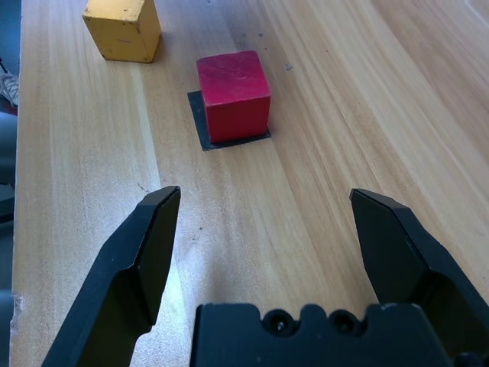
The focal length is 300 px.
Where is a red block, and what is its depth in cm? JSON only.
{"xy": [233, 80], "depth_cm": 18.8}
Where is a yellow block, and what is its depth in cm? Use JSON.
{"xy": [124, 30], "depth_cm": 22.0}
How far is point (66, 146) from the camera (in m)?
0.212
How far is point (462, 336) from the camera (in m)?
0.072
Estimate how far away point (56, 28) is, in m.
0.265
